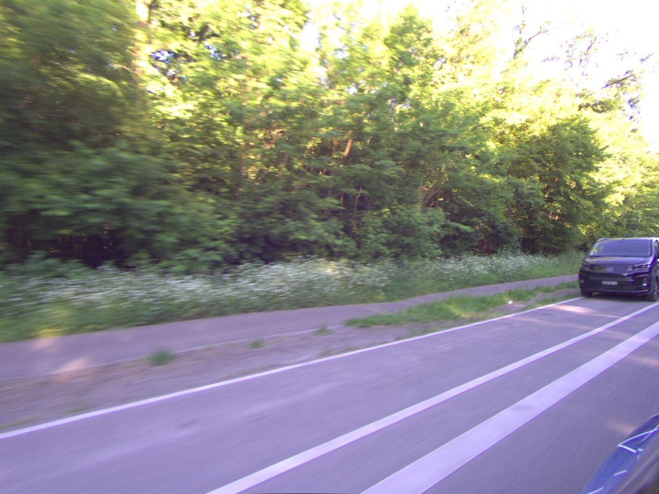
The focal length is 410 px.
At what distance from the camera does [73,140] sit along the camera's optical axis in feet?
30.6

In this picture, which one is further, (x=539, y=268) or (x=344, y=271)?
(x=539, y=268)

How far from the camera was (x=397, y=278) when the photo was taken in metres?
14.1

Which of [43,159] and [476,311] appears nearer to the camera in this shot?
[43,159]

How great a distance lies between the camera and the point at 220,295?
905 cm

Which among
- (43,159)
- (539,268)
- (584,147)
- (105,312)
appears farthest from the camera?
(584,147)

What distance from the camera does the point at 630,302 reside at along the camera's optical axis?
1192cm

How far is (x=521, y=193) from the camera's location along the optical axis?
78.0ft

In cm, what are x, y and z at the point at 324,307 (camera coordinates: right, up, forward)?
(-14, -149, 1057)

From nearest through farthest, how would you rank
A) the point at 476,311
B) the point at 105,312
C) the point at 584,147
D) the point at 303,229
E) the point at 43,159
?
the point at 105,312 < the point at 43,159 < the point at 476,311 < the point at 303,229 < the point at 584,147

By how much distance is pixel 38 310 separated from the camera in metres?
7.03

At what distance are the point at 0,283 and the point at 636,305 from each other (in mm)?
14748

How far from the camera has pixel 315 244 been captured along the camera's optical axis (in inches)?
563

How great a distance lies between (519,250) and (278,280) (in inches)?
760

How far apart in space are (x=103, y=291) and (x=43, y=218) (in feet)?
6.97

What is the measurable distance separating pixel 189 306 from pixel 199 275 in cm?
217

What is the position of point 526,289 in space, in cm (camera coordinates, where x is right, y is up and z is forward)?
(671, -140, 1450)

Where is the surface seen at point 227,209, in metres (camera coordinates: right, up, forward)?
(-2.95, 1.04, 11.64)

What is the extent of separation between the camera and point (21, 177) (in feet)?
24.7

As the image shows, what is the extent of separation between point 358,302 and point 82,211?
739 cm

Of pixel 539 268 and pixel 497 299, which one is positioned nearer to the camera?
pixel 497 299

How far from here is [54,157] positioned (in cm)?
850

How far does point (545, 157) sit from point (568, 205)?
3.05 meters
